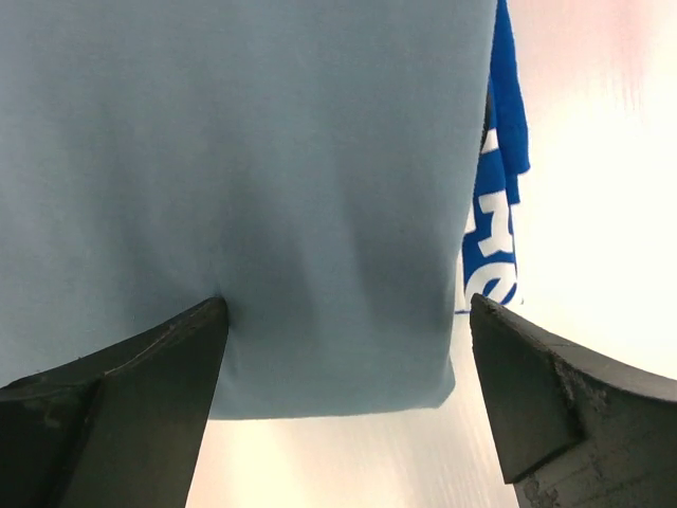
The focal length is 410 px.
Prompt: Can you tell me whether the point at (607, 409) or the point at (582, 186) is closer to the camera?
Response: the point at (607, 409)

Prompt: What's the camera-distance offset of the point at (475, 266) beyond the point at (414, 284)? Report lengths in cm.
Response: 2.3 cm

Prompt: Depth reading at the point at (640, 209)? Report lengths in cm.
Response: 17.7 cm

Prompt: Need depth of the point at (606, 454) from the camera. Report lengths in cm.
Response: 6.9 cm

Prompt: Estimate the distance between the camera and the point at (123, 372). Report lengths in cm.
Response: 8.2 cm

